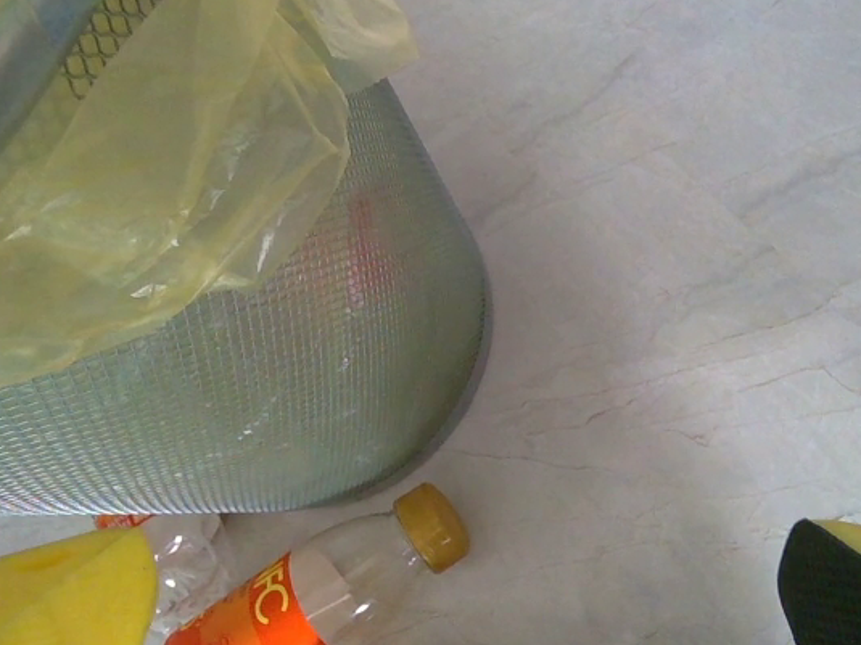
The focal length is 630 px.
1. Compared with the jaws, is the bin near [274, 382] on the left or the right?
Left
2. How far must the end effector move forward until its tips are level with the bin near [274, 382]?
0.097 meters
